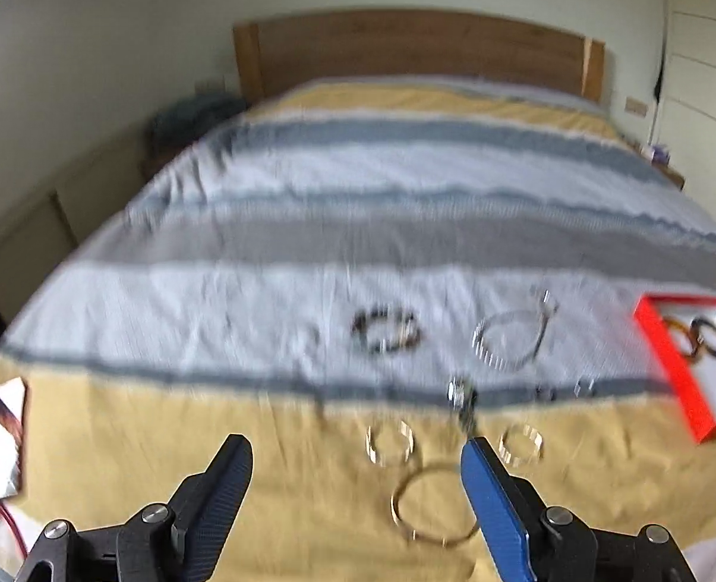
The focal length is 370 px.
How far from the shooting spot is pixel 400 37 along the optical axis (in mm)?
1421

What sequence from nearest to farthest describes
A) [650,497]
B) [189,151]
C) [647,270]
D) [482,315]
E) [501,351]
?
1. [650,497]
2. [501,351]
3. [482,315]
4. [647,270]
5. [189,151]

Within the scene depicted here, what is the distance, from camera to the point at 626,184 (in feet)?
2.566

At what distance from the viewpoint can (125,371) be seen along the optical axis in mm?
323

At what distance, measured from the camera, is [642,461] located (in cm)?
22.7

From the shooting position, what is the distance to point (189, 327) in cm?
37.7

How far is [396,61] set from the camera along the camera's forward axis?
149.6cm

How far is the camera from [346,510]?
9.06 inches

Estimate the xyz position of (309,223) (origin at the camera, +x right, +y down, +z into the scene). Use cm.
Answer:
(-7.6, -10.8, 57.1)

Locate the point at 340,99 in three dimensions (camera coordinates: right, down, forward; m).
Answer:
(-0.066, -0.743, 1.277)

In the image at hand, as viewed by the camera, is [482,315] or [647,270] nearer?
[482,315]

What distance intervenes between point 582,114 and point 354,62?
105.1 cm

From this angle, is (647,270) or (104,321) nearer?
(104,321)

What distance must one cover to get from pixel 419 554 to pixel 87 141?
5.436ft

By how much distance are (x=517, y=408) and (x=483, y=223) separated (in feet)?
1.092

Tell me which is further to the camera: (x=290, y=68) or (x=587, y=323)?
(x=290, y=68)

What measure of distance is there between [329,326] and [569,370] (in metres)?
0.254

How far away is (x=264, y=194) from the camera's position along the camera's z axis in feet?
2.212

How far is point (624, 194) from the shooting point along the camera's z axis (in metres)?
0.714

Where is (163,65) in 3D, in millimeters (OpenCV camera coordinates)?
(-972, -1207, 1429)

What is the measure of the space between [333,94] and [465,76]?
695 mm

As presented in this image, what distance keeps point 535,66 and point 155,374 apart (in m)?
1.967

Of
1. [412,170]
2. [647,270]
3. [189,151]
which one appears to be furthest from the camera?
[189,151]
